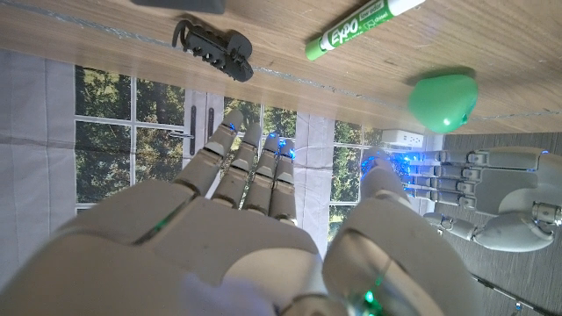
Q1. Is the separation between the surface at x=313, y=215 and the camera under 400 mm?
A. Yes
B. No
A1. B

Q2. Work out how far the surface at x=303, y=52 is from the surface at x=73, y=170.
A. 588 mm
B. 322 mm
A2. A

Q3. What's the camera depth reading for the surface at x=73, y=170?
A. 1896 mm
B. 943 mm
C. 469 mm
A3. C

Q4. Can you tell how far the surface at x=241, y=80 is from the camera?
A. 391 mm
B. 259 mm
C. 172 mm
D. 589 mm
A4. B

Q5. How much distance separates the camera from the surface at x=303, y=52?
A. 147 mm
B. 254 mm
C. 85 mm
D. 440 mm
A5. B

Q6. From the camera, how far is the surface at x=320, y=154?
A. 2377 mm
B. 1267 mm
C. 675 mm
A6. C

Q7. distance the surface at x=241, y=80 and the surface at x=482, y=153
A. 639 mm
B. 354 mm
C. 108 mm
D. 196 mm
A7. B

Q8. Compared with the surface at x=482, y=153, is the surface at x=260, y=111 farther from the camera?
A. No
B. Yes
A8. B

